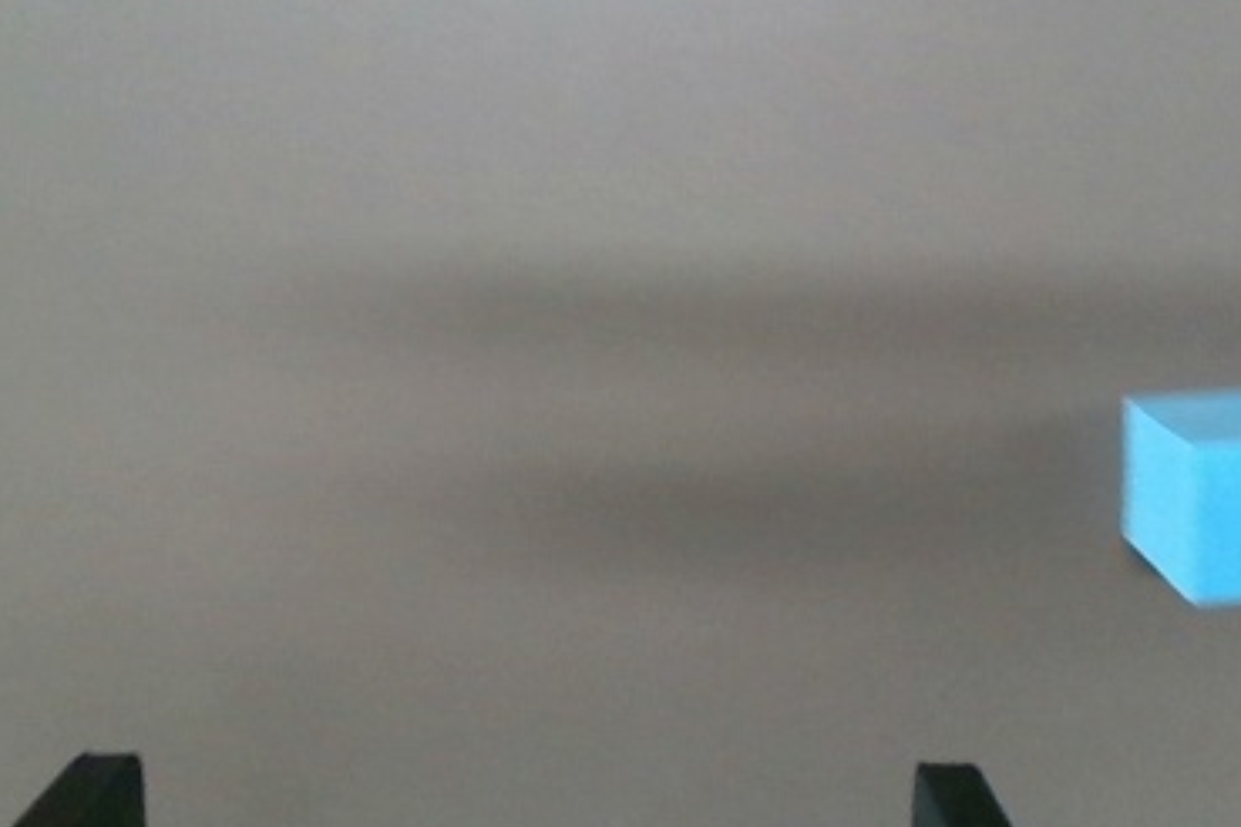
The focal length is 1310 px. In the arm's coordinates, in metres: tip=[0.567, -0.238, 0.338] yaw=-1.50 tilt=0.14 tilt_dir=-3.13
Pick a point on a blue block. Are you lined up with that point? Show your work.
Blue block: at (1239, 499)
Where the gripper would land: (596, 251)
Gap right in the picture ≈ 0.225 m
Gap up in the picture ≈ -0.079 m
Picture right, in the arm's axes = (cos(yaw), sin(yaw)) = (cos(-1.50), sin(-1.50)) = (0.071, -0.997)
Picture up, in the arm's axes = (-sin(yaw), cos(yaw)) = (0.997, 0.071)
Move = gap right × picture right + gap up × picture up = 0.225 × (0.071, -0.997) + (-0.079) × (0.997, 0.071) = (-0.063, -0.230) m
New position = tip + move = (0.567, -0.238) + (-0.063, -0.230) = (0.504, -0.468) m
Length of the move = √((-0.063)² + (-0.230)²) = 0.238 m
Lined up (within 0.02 m)? 0.238 ≥ 0.02, so no
